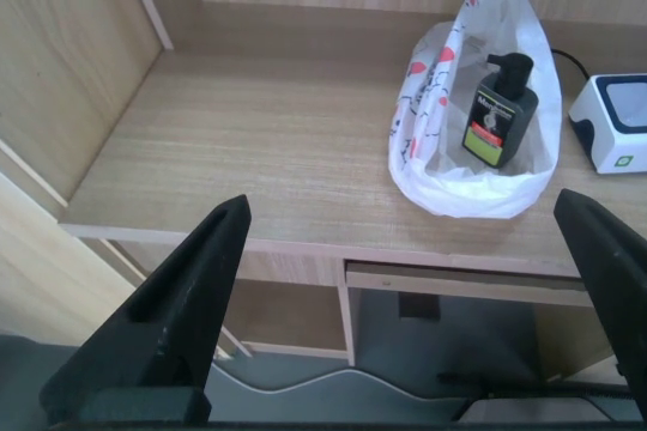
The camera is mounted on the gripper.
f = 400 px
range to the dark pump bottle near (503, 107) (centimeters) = 41.1
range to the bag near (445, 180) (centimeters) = 38.0
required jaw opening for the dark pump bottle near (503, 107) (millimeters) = 61
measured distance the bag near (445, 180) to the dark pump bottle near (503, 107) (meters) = 0.108
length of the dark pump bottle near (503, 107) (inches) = 4.9
